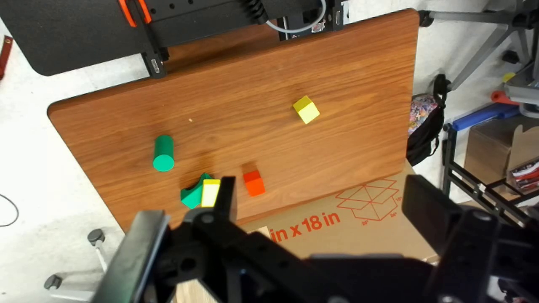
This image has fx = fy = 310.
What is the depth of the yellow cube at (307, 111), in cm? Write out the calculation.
Real span ~ 4.1 cm
Edge pixels: (299, 99), (313, 119)
Span in pixels = sqrt((313 - 299)**2 + (119 - 99)**2) = 24 px
Depth = focal length * real span / span in pixels = 310 * 4.1 / 24 = 53.0 cm
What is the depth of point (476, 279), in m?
0.078
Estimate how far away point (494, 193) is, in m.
1.374
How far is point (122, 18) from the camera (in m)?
0.411
